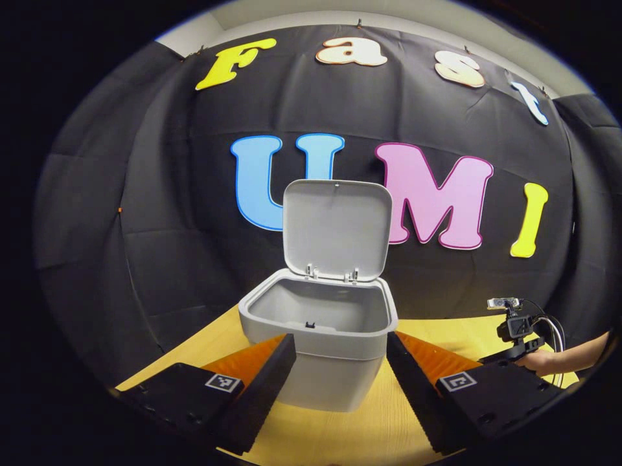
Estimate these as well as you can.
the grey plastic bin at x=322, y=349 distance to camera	0.201m.
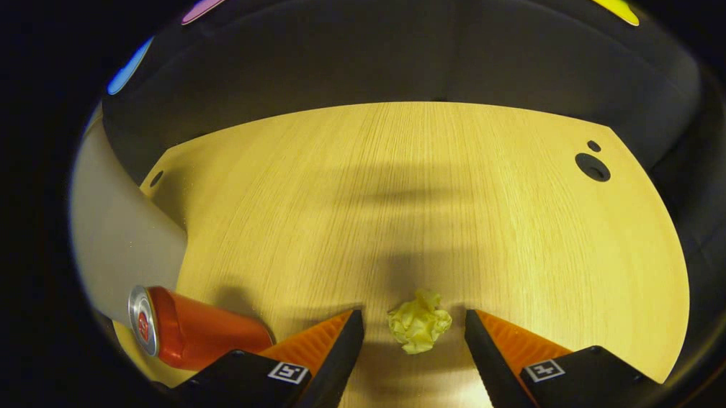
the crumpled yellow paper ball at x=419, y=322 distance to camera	0.126m.
